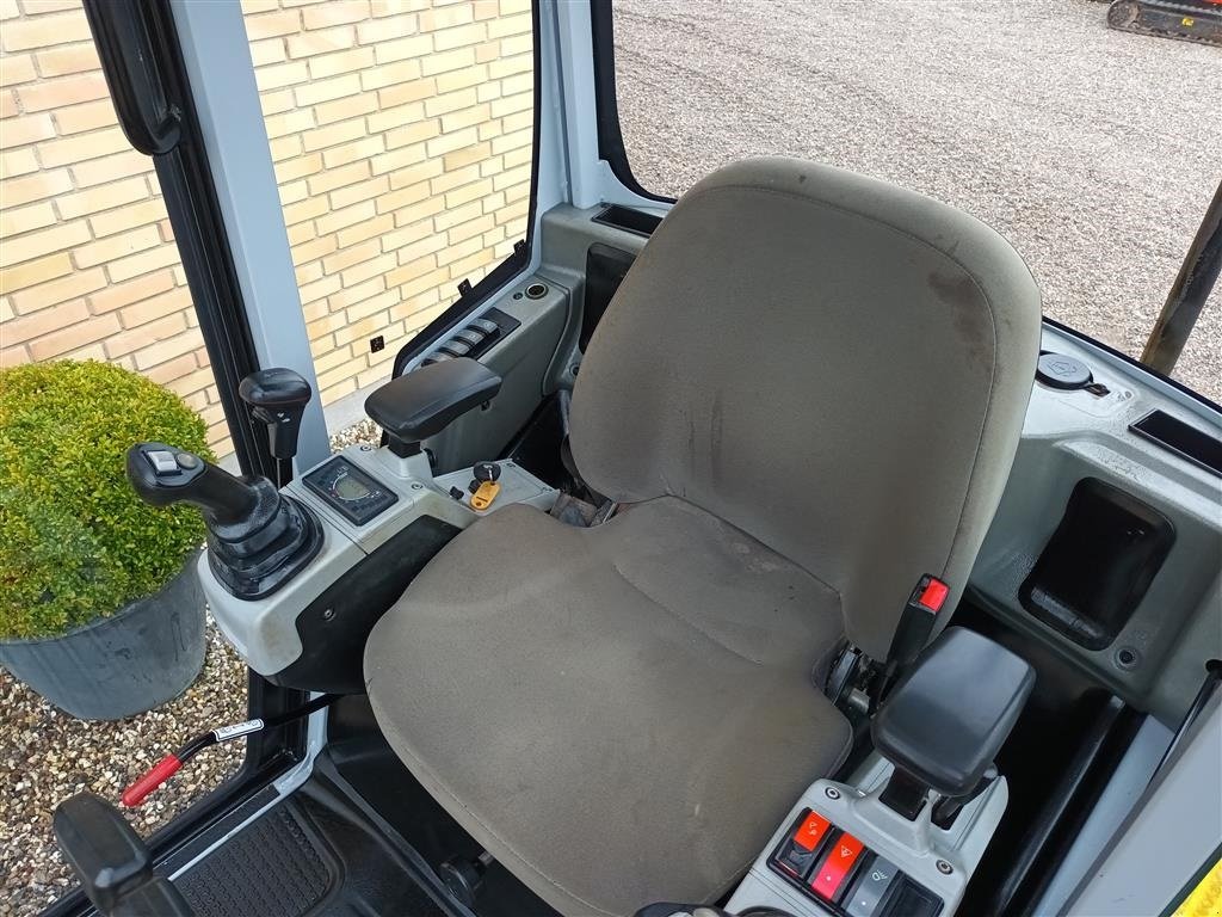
Prompt: Check whether the joystick control lever near (230, 518) measures more than 200 mm from side to side.
Response: No.

Prompt: The storage compartment near (1098, 564) — how wide is it in reality? Roughly is fine.
Response: Side to side, the width of the storage compartment near (1098, 564) is about 108 mm.

Prompt: check: width of the padded armrest cushion near (954, 711) < 200 mm?
Response: Yes.

Prompt: I'm wondering whether the gray fabric seat backrest is less wide than 220 mm.
Response: No.

Prompt: Straight-line distance, the gray fabric seat backrest near (816, 375) to the joystick control lever near (230, 518)? Roughly is fine.
Response: Measured in 3D, the distance from the gray fabric seat backrest near (816, 375) to the joystick control lever near (230, 518) is 583 mm.

